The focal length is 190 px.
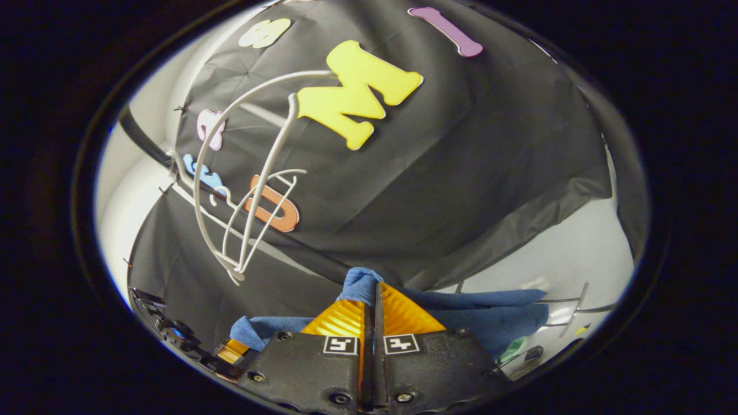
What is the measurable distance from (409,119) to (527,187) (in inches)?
26.65

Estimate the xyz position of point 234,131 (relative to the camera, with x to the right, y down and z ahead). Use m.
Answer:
(-0.544, -0.369, 0.518)

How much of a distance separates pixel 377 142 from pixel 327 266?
84.9 centimetres

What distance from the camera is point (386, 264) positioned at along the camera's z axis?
3.359 feet

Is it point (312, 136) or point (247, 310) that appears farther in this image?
point (247, 310)

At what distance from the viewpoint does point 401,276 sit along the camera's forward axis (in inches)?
45.08

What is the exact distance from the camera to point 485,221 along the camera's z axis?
2.674 ft

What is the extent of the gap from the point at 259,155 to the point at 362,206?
0.480 meters

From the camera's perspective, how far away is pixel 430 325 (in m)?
0.076

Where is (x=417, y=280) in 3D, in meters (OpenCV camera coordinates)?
(0.356, 0.579, 1.263)

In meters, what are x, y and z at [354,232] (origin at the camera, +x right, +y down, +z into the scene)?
(-0.070, 0.106, 0.837)

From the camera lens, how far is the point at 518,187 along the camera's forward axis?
64.4 centimetres

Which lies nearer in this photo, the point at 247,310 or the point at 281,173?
the point at 281,173

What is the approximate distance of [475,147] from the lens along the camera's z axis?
0.529 meters

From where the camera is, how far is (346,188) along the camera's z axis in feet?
2.232

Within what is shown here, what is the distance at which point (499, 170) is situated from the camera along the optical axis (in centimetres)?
58.6

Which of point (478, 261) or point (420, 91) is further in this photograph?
point (478, 261)

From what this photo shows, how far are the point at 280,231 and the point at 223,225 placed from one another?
410mm

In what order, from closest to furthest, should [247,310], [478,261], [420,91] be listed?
[420,91]
[247,310]
[478,261]

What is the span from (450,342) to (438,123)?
0.594 metres

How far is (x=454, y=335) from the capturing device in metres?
0.060

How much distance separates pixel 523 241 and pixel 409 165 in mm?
917

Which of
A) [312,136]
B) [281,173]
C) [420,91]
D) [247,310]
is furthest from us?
[247,310]
